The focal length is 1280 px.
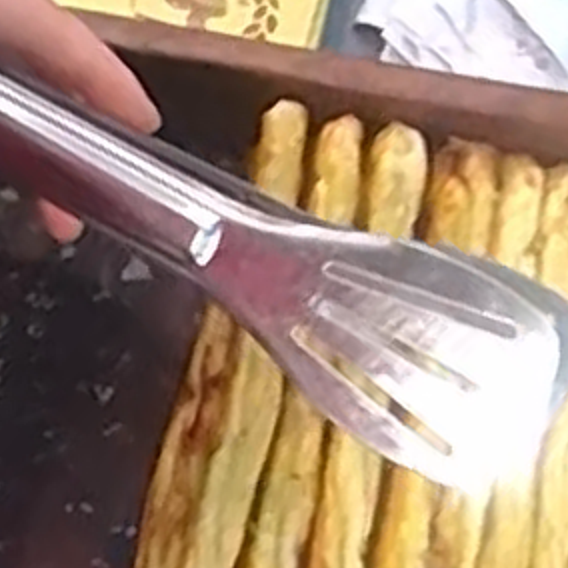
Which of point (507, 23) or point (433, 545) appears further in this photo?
point (507, 23)

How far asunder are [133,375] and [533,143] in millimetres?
163

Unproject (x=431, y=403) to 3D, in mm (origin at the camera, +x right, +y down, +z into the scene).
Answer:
(31, 25, 269)

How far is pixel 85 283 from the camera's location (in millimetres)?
470

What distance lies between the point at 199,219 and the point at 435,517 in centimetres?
13.4

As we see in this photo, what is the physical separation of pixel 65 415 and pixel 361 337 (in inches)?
8.17

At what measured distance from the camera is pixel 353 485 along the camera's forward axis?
0.372 meters

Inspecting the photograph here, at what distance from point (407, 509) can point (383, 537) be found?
0.42 inches

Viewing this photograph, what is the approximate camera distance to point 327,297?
0.276 m

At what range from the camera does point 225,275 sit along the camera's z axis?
0.937 ft

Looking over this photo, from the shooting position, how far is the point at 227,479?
0.372 metres

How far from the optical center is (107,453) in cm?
45.2

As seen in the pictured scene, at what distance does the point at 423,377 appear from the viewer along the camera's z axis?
269 millimetres

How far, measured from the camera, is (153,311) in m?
0.468

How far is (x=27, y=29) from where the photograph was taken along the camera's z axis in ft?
1.107

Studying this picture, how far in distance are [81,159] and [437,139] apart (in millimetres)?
139

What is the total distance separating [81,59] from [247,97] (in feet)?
0.269

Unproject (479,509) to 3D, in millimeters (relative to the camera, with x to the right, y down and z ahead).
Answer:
(57, 66, 370)

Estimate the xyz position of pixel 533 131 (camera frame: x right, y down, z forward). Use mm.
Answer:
(77, -47, 397)
